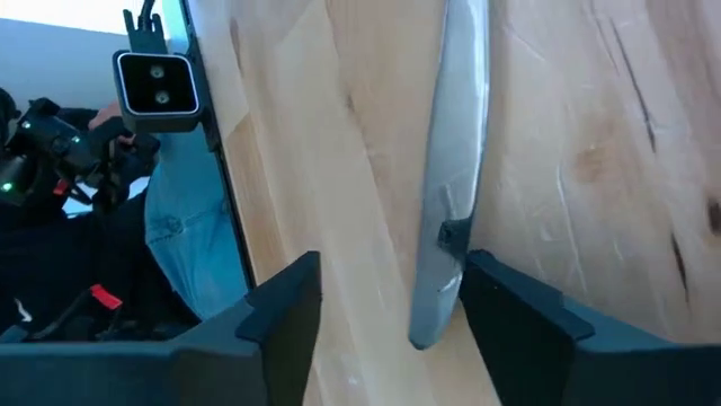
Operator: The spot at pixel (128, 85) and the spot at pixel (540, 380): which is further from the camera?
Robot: the spot at pixel (128, 85)
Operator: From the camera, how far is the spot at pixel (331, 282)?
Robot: 155 mm
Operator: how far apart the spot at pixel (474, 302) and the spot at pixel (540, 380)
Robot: 27 mm
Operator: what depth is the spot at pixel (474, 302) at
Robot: 93 mm
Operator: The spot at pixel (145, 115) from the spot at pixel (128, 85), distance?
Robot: 22 mm
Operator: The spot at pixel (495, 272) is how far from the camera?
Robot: 86 mm
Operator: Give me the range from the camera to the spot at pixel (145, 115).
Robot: 235 mm
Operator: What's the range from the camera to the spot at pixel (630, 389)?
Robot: 48 mm
